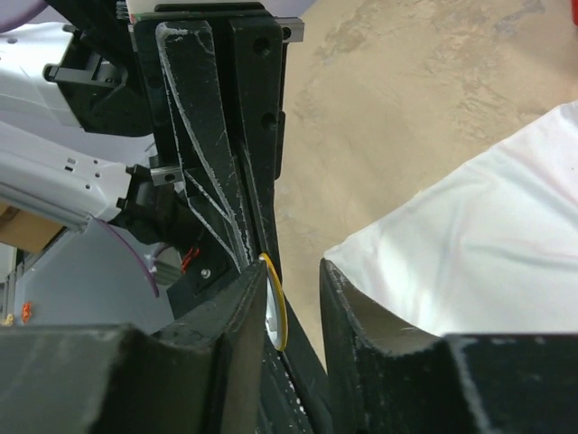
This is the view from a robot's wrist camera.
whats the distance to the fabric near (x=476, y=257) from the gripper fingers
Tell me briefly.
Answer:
It measures 10.5 in.
